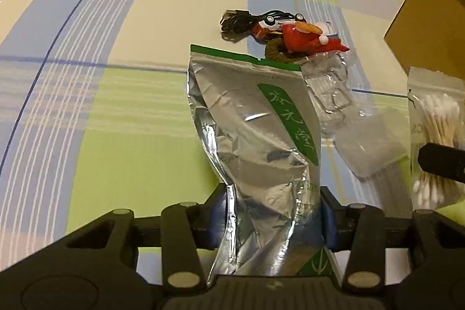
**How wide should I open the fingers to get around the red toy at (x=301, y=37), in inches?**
1.1in

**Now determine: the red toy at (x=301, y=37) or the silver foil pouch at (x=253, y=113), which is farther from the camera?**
the red toy

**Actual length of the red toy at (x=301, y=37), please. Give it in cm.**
6.2cm

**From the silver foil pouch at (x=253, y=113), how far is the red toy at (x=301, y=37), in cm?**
18.0cm

